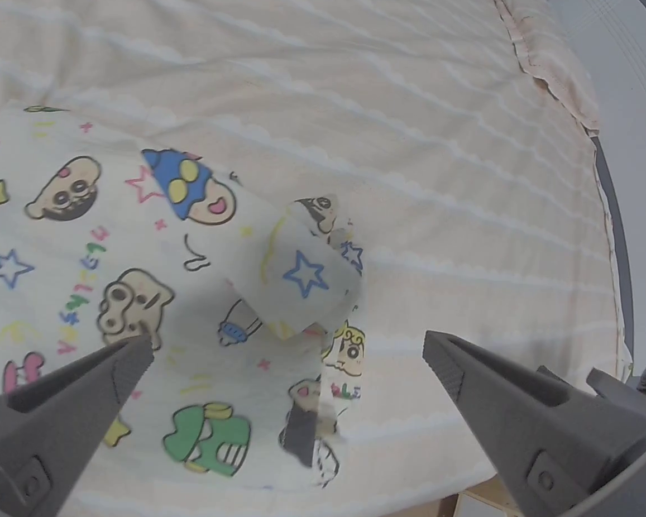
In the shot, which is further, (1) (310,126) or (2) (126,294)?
(1) (310,126)

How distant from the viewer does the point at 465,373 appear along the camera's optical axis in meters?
0.081

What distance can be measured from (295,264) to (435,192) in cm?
21.0

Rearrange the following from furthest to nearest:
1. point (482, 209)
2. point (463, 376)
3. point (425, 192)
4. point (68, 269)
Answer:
point (482, 209), point (425, 192), point (68, 269), point (463, 376)

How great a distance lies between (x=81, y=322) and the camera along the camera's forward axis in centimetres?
13.1

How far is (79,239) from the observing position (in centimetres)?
13.3

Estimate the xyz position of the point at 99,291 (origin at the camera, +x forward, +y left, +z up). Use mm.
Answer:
(138, 126, -24)

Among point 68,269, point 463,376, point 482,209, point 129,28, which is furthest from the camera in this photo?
point 482,209

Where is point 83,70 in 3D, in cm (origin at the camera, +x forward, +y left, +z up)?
(15.8, 20.1, 15.0)

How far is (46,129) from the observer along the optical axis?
0.119 m

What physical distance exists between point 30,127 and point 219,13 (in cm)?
22.2

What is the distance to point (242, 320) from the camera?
7.13 inches

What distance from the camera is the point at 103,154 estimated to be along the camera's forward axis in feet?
0.454

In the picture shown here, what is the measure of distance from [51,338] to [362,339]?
214 millimetres

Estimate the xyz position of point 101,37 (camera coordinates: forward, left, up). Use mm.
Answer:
(165, 201, 194)

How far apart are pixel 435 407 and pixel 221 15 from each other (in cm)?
45.3

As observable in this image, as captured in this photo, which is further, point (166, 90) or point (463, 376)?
point (166, 90)

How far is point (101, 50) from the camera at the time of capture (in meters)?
0.166

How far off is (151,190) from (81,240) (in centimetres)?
5.2

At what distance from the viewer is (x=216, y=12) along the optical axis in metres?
0.218

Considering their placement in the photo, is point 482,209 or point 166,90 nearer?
point 166,90

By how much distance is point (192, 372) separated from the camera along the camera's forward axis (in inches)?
6.35

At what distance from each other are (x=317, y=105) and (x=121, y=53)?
0.192 m
